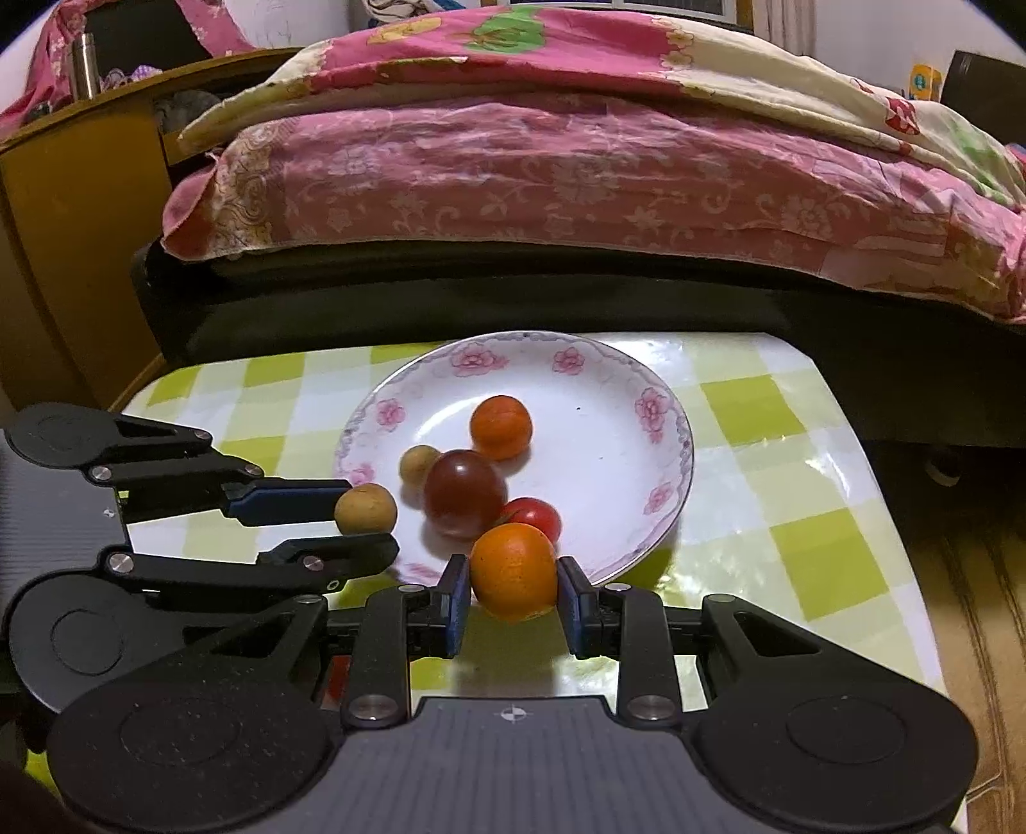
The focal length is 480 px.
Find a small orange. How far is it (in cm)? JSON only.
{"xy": [514, 557], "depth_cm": 13.1}
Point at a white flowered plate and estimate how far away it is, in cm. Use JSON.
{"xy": [610, 455], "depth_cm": 24.9}
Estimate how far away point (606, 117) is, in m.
0.26
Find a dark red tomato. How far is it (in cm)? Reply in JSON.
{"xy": [532, 508], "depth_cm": 20.0}
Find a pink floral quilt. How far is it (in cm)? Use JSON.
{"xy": [582, 169], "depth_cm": 26.3}
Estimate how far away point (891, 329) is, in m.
0.29
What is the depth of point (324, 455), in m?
0.28
